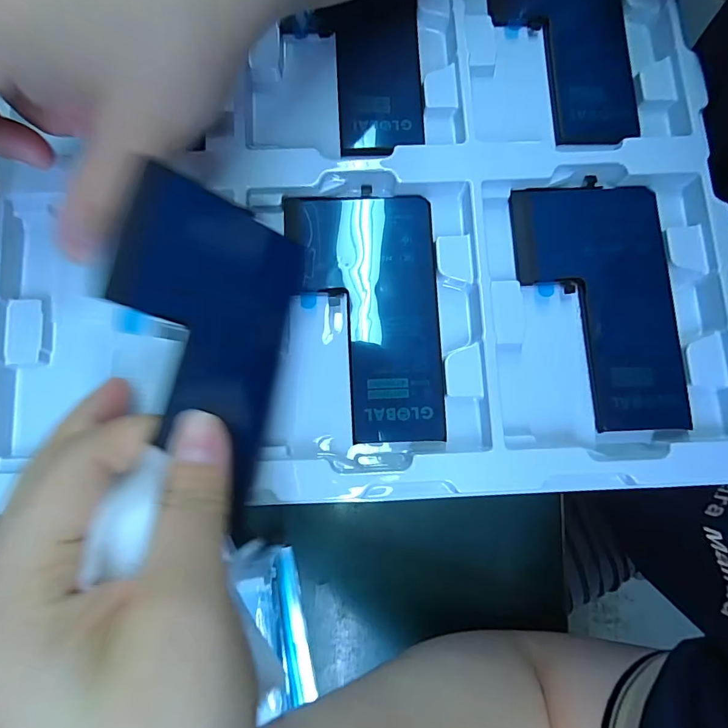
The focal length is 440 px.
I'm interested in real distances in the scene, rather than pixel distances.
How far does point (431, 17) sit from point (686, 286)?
17.7 cm

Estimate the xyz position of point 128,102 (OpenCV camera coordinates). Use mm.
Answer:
(-72, -79, 135)

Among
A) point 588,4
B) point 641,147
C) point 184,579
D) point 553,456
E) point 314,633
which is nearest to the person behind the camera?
point 184,579

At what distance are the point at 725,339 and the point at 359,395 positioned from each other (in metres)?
0.157

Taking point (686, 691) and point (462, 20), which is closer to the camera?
point (686, 691)

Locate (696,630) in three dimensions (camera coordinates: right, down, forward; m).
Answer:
(0.156, 0.125, 0.207)

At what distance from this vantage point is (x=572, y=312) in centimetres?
19.8

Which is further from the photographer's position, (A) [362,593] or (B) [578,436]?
(A) [362,593]

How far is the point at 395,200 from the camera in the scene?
7.94 inches

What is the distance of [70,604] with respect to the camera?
10.1cm

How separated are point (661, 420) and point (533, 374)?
53 millimetres

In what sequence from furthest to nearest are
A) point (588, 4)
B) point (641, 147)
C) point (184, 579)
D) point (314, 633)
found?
point (314, 633) → point (588, 4) → point (641, 147) → point (184, 579)

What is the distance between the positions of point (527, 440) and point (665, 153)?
141 mm

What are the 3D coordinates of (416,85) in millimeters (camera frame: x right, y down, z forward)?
(25, -131, 213)

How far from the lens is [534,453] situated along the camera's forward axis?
17.7 centimetres

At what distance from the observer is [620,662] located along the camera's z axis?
224 millimetres

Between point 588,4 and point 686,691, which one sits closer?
point 686,691

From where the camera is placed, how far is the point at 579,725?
0.696ft

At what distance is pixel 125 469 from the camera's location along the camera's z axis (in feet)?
0.417

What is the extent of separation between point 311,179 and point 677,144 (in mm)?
164

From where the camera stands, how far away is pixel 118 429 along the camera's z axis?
13.1cm

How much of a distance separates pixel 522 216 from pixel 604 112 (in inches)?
2.54

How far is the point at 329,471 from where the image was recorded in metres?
0.175
